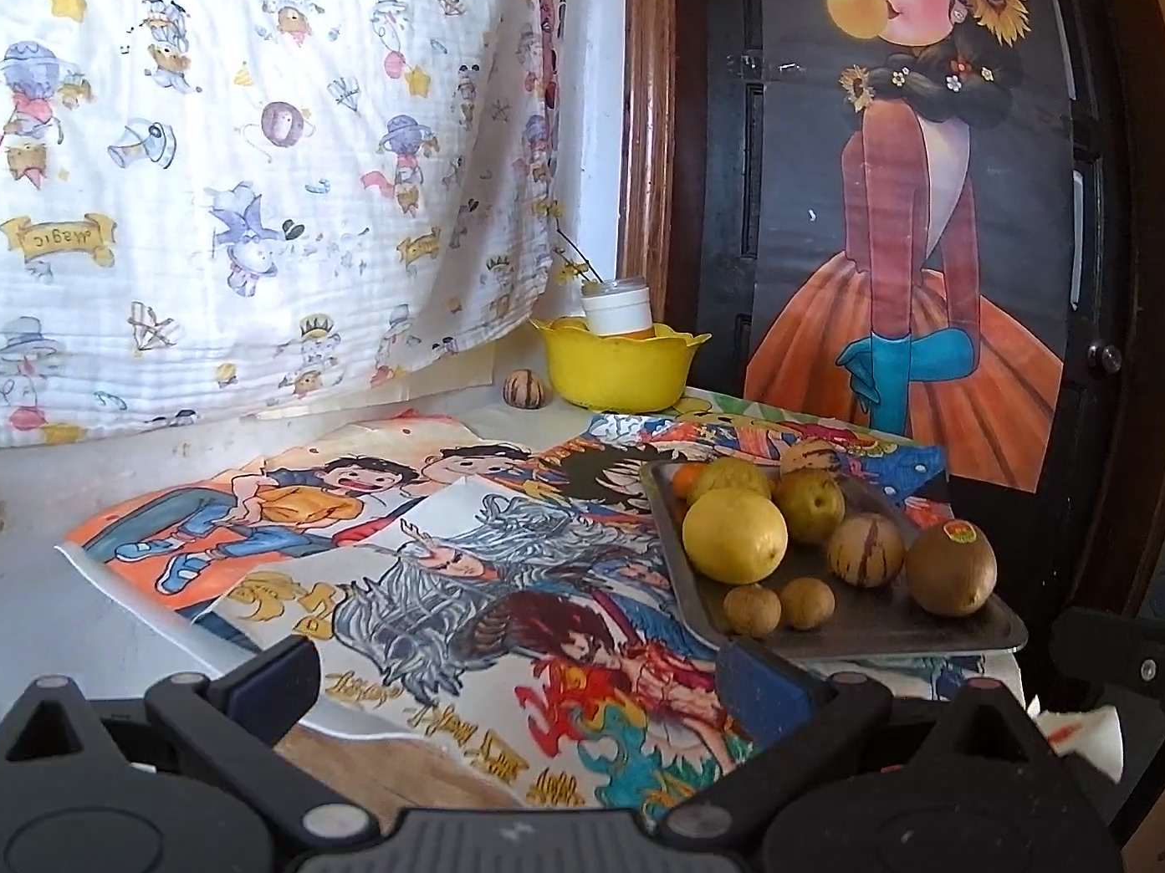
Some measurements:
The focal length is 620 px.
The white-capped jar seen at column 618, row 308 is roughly 8.0 cm across.
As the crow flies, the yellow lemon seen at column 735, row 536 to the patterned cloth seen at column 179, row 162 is 38.8 cm.
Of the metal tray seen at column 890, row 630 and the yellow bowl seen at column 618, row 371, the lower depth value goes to the metal tray.
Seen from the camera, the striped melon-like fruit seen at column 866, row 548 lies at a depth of 31.9 cm.
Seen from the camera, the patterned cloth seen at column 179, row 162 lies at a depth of 29.2 cm.
